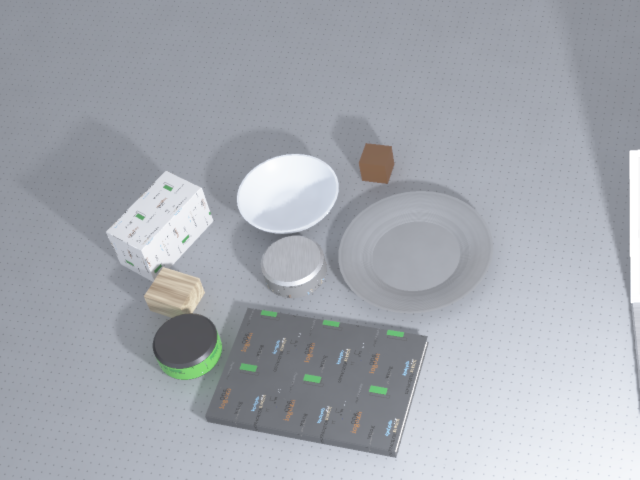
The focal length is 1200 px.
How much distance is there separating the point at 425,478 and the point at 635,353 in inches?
11.83

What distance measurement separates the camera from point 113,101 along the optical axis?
74.13 inches

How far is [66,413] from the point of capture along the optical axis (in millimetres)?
1527

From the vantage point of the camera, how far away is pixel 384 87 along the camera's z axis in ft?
5.93

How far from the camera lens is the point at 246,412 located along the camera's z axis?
1.47 m

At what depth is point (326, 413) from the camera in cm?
145.0

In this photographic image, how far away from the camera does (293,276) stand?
1564 millimetres

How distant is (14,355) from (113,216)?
254 mm

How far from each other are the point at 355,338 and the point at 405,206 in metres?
0.23

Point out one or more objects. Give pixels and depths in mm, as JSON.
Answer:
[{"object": "box", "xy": [160, 225], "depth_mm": 1605}, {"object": "can", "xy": [294, 266], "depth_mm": 1574}]

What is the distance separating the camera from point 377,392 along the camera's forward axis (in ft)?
4.78

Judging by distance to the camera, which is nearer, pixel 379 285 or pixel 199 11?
pixel 379 285

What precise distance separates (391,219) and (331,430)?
33.5 cm

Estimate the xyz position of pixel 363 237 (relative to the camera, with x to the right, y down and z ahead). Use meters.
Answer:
(0.059, -0.003, 1.618)

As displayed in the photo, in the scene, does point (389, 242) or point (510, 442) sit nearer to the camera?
point (510, 442)

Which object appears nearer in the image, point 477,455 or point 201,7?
point 477,455

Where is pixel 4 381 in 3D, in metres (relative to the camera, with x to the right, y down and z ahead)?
(-0.415, 0.186, 1.574)

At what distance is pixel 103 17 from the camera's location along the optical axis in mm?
2018
